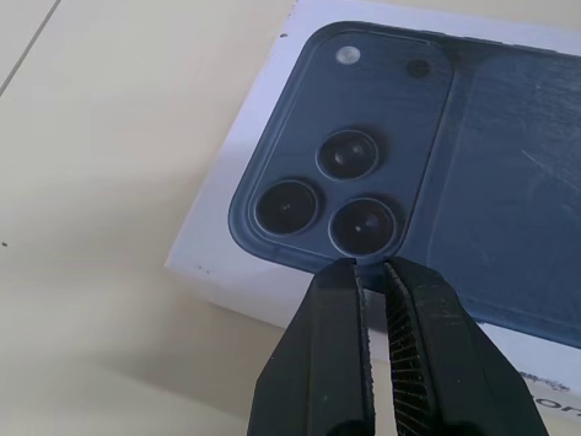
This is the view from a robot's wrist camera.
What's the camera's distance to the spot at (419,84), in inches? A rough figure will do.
approx. 5 in
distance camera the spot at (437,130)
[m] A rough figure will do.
approx. 0.12 m
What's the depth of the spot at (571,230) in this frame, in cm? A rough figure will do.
approx. 10 cm
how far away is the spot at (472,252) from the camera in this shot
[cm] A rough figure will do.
approx. 10 cm
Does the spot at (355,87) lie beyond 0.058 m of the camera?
yes
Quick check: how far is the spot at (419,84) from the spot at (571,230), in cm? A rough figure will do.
approx. 5 cm
